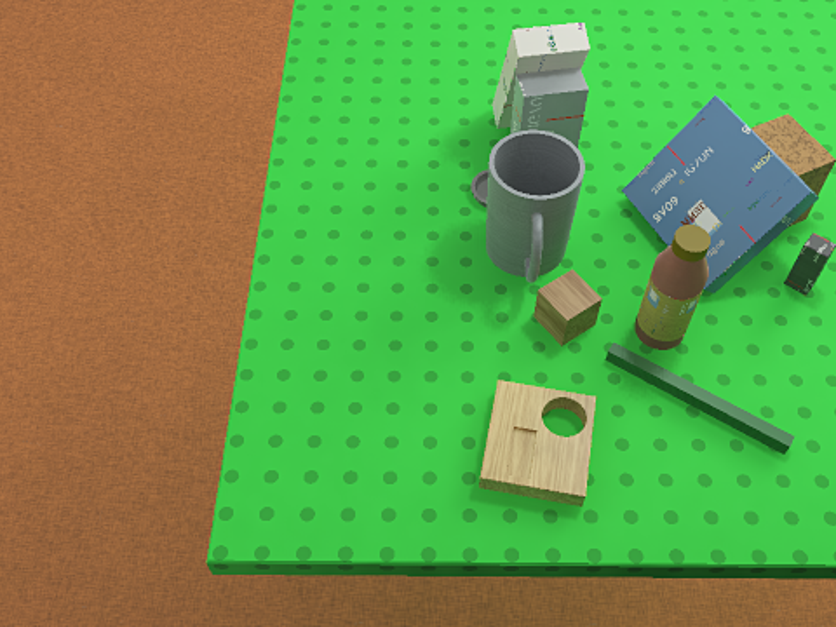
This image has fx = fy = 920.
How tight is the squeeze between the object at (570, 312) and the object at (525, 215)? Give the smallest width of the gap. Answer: Approx. 1cm
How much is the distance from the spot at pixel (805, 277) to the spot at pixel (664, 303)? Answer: Approx. 18cm
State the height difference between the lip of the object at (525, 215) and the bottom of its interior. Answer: Approx. 11cm
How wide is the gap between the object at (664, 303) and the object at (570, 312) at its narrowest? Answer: Approx. 4cm
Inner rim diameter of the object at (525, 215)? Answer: Approx. 8cm
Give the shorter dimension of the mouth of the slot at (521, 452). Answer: Approx. 2cm
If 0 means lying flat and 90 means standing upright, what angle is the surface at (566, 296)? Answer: Approx. 0 degrees
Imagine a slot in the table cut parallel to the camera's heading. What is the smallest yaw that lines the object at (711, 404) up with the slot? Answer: Approx. 55 degrees
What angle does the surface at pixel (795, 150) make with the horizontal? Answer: Approx. 0 degrees
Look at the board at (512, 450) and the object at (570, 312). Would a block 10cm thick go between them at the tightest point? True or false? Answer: False
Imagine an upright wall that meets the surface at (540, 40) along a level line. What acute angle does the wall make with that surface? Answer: Approx. 69 degrees
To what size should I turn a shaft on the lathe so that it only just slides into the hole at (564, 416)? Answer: Approx. 4cm
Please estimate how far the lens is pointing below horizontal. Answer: Approx. 55 degrees
